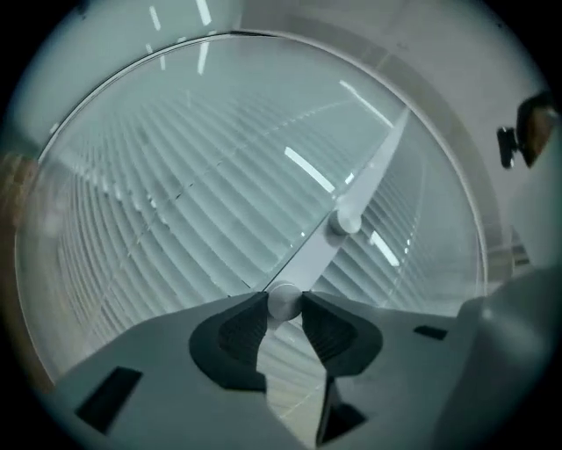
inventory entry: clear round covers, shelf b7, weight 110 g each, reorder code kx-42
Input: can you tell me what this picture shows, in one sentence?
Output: a fisheye view from a gripper facing a big round, shiny surface with pale ridged lines and a white tapered piece stretching diagonally across it.
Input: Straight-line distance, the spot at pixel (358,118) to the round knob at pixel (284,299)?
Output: Roughly 0.492 meters.
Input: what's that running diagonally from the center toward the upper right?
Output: a white, tapered arm-like piece
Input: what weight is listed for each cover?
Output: 110 g
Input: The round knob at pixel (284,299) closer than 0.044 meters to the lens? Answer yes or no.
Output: No.
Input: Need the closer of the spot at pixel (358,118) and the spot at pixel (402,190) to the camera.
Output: The spot at pixel (402,190).
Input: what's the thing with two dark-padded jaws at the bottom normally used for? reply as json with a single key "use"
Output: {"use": "gripping and holding objects"}
